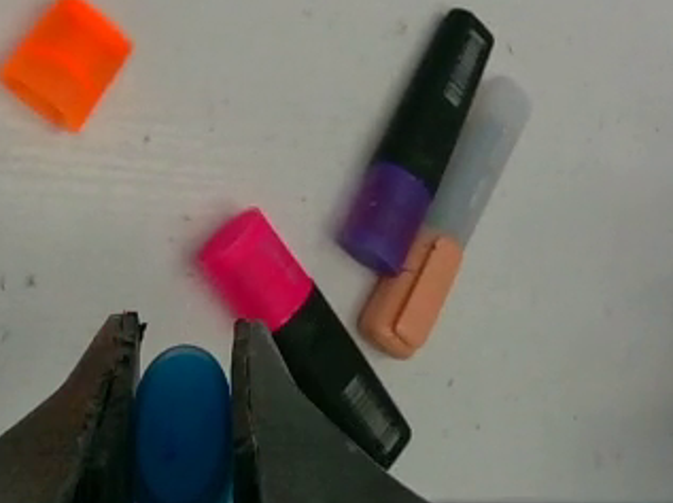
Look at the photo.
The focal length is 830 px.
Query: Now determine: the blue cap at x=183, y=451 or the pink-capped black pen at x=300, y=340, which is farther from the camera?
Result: That's the pink-capped black pen.
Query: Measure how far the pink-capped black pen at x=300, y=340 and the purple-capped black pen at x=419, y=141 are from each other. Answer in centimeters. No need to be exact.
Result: The distance is about 8 centimeters.
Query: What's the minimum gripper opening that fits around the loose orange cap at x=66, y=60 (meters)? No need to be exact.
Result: Just about 0.03 meters.
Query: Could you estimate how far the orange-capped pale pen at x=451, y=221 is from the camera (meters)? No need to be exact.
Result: Close to 0.30 meters.
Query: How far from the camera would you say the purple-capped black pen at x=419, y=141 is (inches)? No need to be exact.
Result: Roughly 12 inches from the viewpoint.
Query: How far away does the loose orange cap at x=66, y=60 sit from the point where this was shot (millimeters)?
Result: Maybe 226 millimeters.
